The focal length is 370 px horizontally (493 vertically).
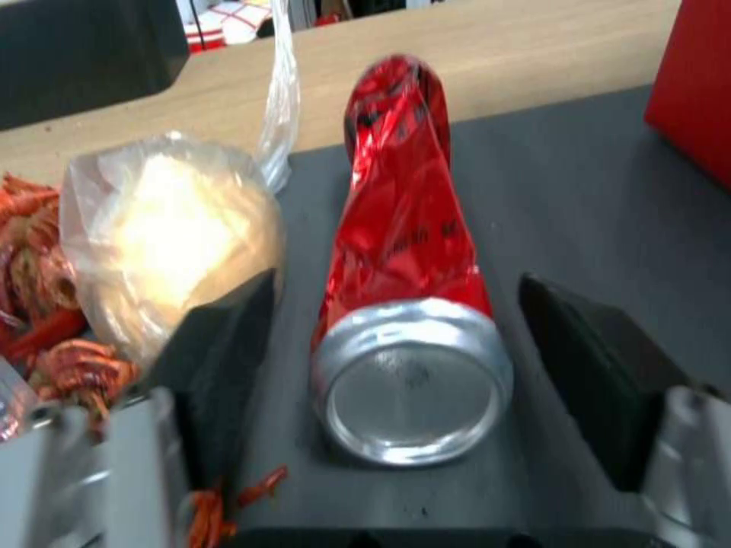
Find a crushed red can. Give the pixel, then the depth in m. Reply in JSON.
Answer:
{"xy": [408, 229], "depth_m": 0.106}

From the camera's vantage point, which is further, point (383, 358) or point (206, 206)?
point (206, 206)

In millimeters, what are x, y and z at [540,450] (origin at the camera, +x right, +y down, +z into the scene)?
(54, 42, 116)

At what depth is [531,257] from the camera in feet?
0.539

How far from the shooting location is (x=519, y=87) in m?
0.267

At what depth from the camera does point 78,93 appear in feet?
1.217

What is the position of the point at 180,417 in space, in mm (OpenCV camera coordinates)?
(-41, 23, 80)

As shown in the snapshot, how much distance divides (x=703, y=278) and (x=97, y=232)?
0.766 feet

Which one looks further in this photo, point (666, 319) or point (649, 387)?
point (666, 319)

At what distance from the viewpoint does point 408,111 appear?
0.461 feet

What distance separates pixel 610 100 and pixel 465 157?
10.1cm

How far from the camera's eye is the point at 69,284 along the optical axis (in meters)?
0.165

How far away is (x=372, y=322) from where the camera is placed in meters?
0.087

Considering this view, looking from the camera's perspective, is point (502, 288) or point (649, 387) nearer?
point (649, 387)

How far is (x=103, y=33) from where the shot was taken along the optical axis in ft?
1.142

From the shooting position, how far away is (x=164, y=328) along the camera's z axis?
0.136 metres

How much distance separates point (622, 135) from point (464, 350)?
18.7 cm

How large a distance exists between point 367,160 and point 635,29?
30.8cm
